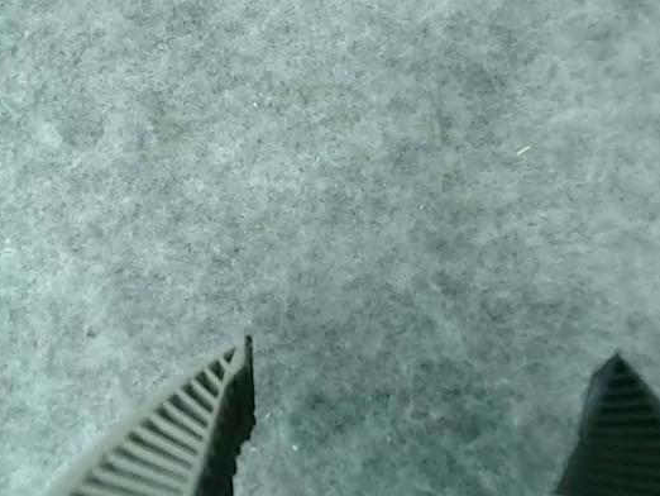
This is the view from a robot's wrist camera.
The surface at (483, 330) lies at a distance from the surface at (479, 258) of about 2 centimetres.
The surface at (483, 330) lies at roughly 15 centimetres from the camera.
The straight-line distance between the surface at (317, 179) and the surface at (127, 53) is 8 centimetres.
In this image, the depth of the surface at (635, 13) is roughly 16 centimetres.
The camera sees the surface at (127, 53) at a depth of 19 centimetres.
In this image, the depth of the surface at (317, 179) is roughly 17 centimetres.
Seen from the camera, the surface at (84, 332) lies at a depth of 16 centimetres.
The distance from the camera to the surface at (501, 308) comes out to 15 centimetres.
